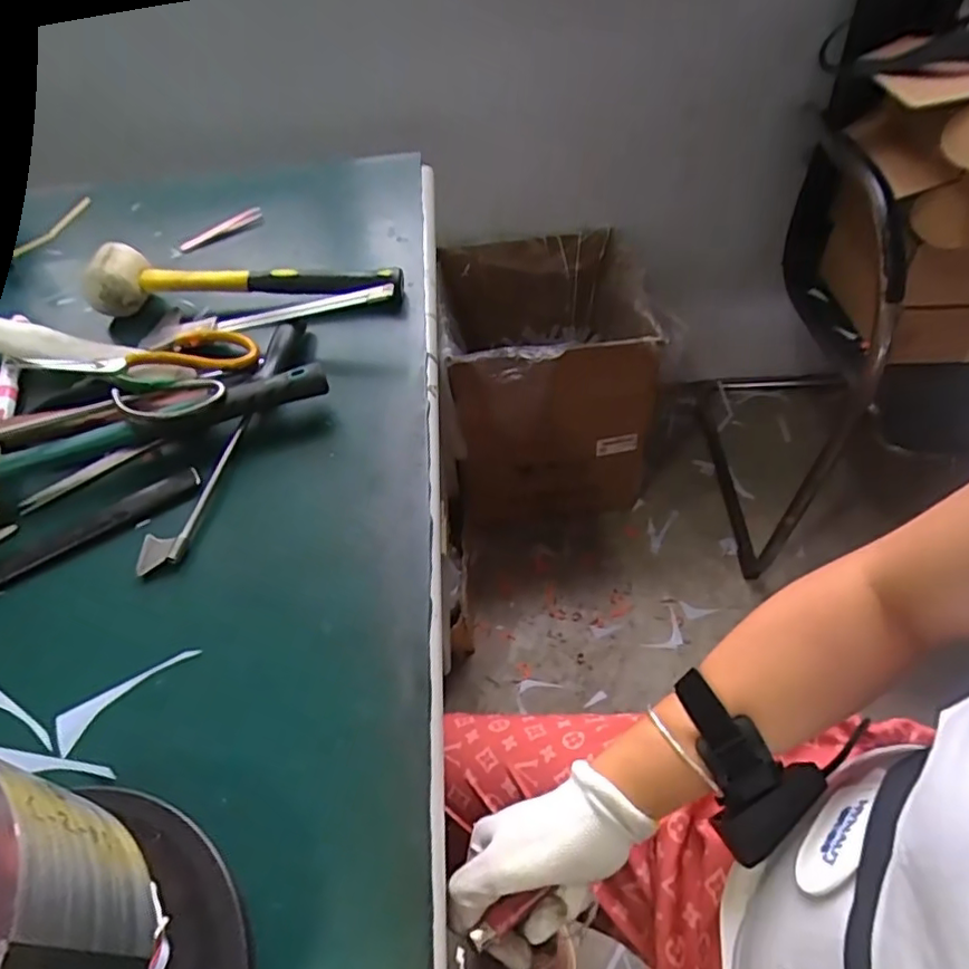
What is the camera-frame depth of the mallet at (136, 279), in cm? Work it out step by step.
Opposite edges: (82, 279), (404, 279)
Physical span across the view ≈ 29.2 cm
Span in the image = 404 - 82 = 322 px
Focal length ≈ 630 px
Depth = focal length · physical span / span in the image = 630 · 29.2 / 322 = 57.1 cm
